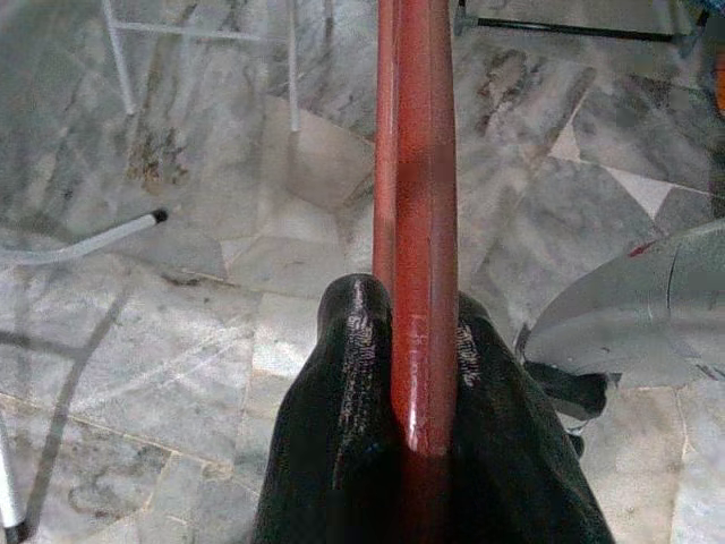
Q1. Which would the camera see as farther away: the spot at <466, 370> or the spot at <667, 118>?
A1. The spot at <667, 118>.

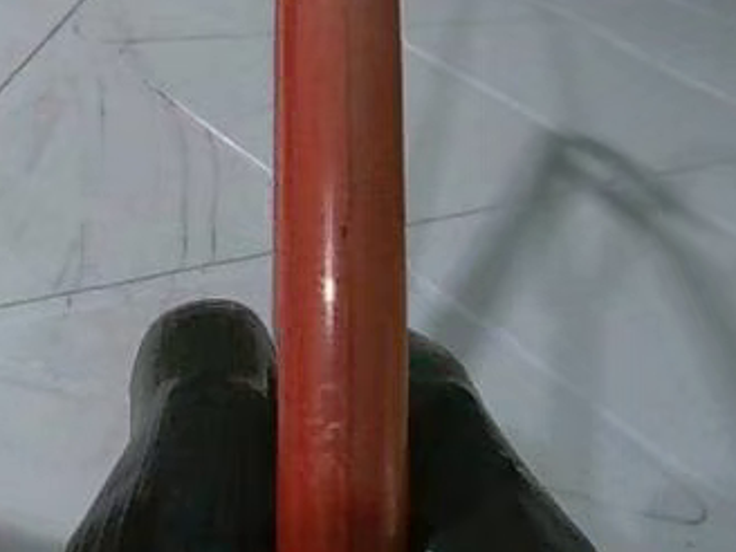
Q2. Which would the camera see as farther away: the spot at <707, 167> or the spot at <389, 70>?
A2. The spot at <707, 167>.

